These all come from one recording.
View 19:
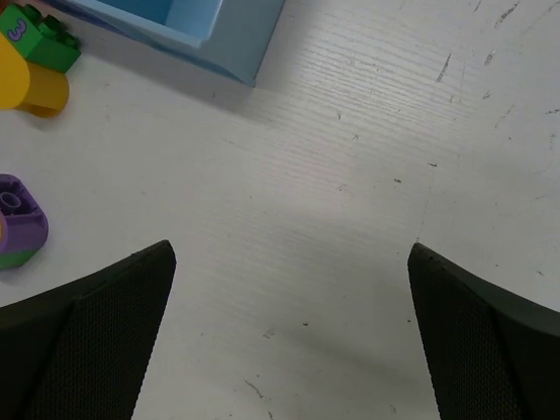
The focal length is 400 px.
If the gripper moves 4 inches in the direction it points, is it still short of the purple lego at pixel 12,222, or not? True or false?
false

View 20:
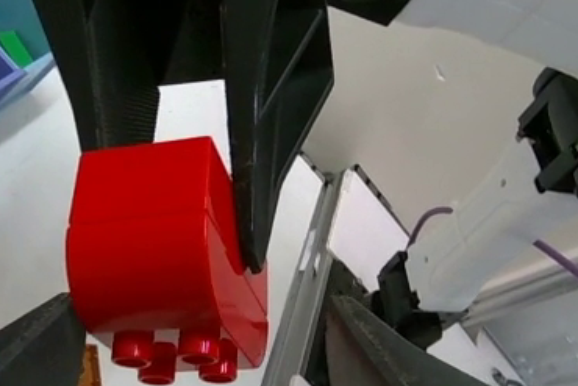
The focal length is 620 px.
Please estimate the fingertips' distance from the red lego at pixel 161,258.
1.2 inches

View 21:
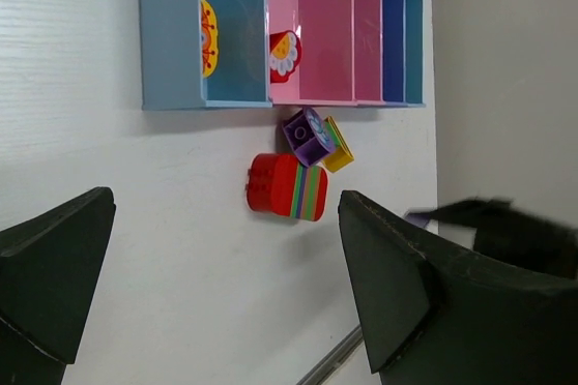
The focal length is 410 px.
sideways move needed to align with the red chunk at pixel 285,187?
2.0 inches right

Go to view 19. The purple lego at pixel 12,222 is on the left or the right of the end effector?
left

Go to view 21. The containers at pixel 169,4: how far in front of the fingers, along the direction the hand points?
7.5 inches

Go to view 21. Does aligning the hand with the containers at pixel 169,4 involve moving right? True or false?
false

